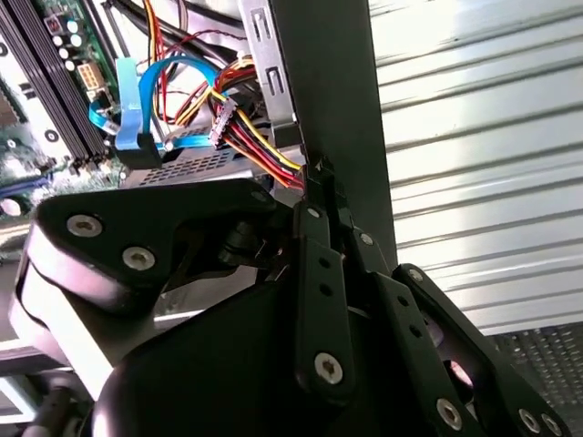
Depth check: is the surface at column 39, row 62 in front of the surface at column 408, row 259 from the camera's point of view?
Options: Yes | No
Yes
What's the depth of the surface at column 34, row 421 in this frame?
Options: 32.0 centimeters | 51.4 centimeters
51.4 centimeters
From where the camera is, is the surface at column 495, row 350 the more distant one compared to the surface at column 356, row 22?
Options: No | Yes
No
is the surface at column 244, row 320 closer than 5 centimeters to the camera
Options: No | Yes
No
What's the range from the camera to the surface at column 480, row 32?
Options: 13.6 centimeters | 29.4 centimeters
29.4 centimeters
What's the distance between the surface at column 39, row 62 and the surface at column 34, row 421?
Options: 24.2 centimeters | 50.5 centimeters | 105.4 centimeters
50.5 centimeters
